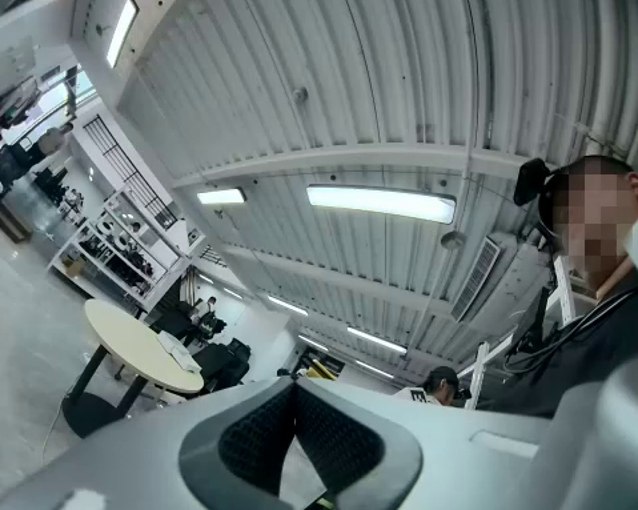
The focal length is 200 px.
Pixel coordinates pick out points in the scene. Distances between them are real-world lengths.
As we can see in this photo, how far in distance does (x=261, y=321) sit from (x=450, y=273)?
17.369 feet

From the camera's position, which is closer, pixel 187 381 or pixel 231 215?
pixel 187 381

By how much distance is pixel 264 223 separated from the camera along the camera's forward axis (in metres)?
3.34

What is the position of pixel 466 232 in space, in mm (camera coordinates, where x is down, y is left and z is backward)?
(-237, -1392, -1722)

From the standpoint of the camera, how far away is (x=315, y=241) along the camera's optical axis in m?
3.04

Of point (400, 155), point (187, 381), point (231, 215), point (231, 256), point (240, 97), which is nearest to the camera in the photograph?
point (187, 381)

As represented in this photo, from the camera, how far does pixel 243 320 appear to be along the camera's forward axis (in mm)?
5943

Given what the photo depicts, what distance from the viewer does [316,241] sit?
3018mm

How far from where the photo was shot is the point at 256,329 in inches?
223.18

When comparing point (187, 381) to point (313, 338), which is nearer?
point (187, 381)

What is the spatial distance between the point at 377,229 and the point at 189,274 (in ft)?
22.21

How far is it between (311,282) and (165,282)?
126.60 inches

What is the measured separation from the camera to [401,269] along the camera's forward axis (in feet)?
8.30

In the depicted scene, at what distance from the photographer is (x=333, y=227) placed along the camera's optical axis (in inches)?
101.99

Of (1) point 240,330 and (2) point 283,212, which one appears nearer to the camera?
(2) point 283,212

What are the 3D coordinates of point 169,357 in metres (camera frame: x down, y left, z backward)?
(0.748, 1.093, -1.120)

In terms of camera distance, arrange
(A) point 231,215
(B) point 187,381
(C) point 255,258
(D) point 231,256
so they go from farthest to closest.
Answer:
(D) point 231,256, (C) point 255,258, (A) point 231,215, (B) point 187,381

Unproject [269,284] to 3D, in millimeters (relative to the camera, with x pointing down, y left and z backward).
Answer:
(819, 1381, -5474)

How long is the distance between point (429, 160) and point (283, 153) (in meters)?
1.43

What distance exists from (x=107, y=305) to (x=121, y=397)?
99.9 centimetres

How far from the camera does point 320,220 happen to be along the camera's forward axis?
2.62m

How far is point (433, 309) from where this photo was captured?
249.2cm

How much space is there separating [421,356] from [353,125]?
4.38 metres
